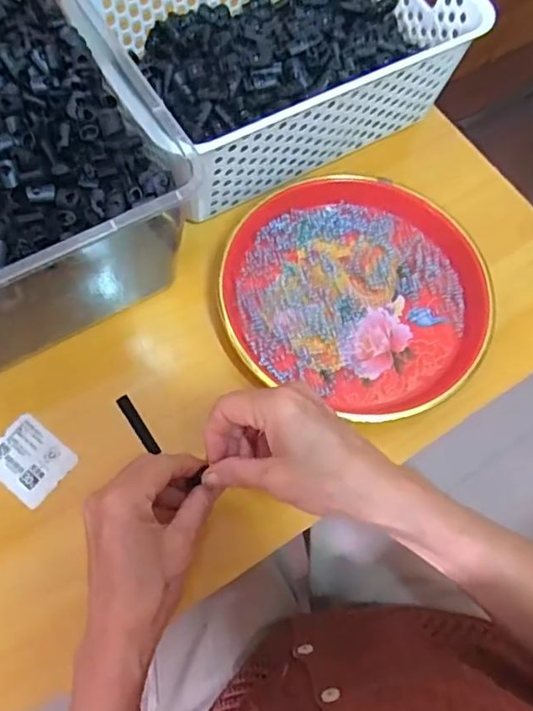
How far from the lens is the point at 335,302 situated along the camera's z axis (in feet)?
1.595

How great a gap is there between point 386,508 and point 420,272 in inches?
9.96

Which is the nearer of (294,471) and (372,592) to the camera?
(294,471)

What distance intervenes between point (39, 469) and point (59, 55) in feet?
1.018

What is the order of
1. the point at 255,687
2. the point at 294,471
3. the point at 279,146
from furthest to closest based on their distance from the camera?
the point at 279,146
the point at 255,687
the point at 294,471

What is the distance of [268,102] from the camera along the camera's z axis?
0.487 metres

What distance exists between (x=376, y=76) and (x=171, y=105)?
17.3 centimetres

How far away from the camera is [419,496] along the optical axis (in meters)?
0.326

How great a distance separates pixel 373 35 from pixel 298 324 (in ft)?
0.947

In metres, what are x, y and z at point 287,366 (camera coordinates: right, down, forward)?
(0.016, 0.009, 0.462)

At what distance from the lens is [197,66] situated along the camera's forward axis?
19.46 inches

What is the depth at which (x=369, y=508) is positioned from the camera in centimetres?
31.9

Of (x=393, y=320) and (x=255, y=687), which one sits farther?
(x=393, y=320)

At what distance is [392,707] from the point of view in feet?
1.033

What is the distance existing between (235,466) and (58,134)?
278 millimetres

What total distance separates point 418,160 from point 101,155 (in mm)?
334

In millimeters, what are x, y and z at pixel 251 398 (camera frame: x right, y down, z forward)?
(-9, 26, 341)

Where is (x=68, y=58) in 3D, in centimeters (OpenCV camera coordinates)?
(-14.8, -22.2, 41.8)

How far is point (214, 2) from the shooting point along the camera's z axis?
0.533 meters

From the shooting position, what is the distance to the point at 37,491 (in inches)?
16.33

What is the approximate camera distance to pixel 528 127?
1.136 m

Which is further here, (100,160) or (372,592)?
(372,592)

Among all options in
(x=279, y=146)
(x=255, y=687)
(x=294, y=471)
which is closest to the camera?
(x=294, y=471)
